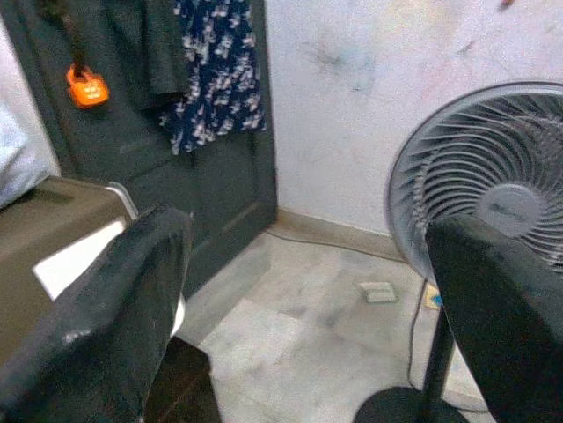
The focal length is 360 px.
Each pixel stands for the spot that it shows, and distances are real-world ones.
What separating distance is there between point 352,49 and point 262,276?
822 millimetres

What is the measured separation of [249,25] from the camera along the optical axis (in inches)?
40.98

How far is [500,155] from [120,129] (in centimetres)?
80.8

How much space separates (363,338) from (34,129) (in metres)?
0.965

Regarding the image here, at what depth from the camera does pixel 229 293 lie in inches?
47.66

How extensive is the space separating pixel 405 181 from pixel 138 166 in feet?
2.403

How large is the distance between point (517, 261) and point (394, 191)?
0.376 meters

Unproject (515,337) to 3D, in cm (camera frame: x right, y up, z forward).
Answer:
(4.2, -2.3, 6.5)

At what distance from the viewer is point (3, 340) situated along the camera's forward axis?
11.65 inches

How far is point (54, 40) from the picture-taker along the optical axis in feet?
2.331

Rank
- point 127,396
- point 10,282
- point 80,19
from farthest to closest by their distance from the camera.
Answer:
point 80,19, point 10,282, point 127,396

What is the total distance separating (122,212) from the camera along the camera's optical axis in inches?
15.81

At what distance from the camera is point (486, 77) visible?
98.6cm

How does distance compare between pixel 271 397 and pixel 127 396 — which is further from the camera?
pixel 271 397

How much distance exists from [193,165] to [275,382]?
664mm

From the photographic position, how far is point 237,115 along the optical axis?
112.6 centimetres

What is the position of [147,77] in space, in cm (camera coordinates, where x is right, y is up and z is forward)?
(-31.9, 30.8, 83.3)

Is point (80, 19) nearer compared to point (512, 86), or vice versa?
point (512, 86)

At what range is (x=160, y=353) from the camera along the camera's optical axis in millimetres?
80

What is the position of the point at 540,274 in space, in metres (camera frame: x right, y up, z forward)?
(0.048, -0.012, 0.066)

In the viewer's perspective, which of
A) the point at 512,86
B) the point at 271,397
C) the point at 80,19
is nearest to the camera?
the point at 512,86

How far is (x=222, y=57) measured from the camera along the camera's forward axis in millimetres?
1042
